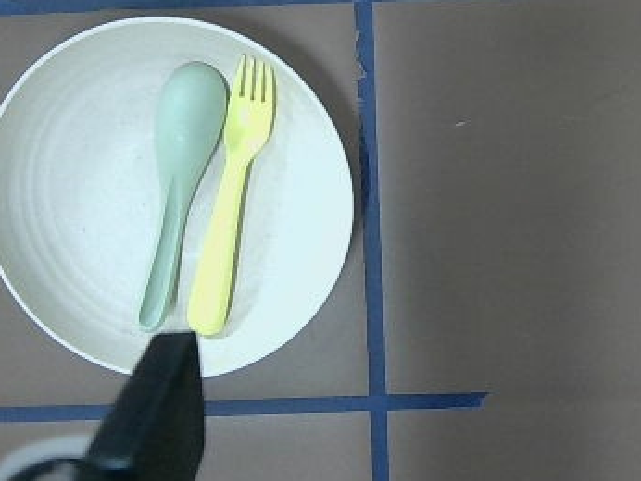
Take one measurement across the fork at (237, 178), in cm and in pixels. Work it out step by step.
Actual size ≈ 15.6 cm
Opposite edges: (206, 335), (261, 61)
Size in pixels = √((261 − 206)² + (335 − 61)²) = 279 px
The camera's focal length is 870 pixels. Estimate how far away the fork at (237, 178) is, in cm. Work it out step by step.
Depth = focal length × actual size / size in pixels = 870 × 15.6 / 279 = 48.6 cm
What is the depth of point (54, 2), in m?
0.466
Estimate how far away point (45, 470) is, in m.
0.100
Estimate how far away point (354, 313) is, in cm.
49.8
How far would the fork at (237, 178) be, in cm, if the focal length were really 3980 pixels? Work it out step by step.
Depth = focal length × actual size / size in pixels = 3980 × 15.6 / 279 = 222.5 cm
